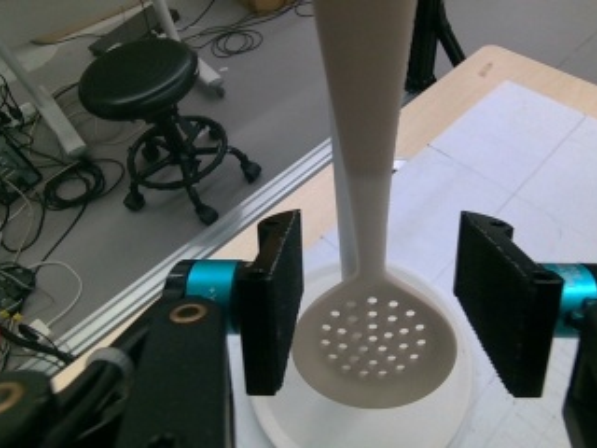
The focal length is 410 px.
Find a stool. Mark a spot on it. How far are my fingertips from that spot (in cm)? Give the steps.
Where the fingertips would meet: at (376, 251), depth: about 11.4 cm
Stool: at (137, 81), depth: about 102.9 cm
Ahead = object depth - fingertip depth = 102.9 - 11.4 = 91.5 cm
Right of the fingertips: about -53.3 cm
Down from the fingertips: about -37.3 cm
Total distance = sqrt(ahead^2 + right^2 + down^2) = sqrt(91.5^2 + (-53.3)^2 + (-37.3)^2) = 112.3 cm
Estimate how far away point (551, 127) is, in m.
0.557
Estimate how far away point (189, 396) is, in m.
0.051
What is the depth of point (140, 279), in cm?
122.5
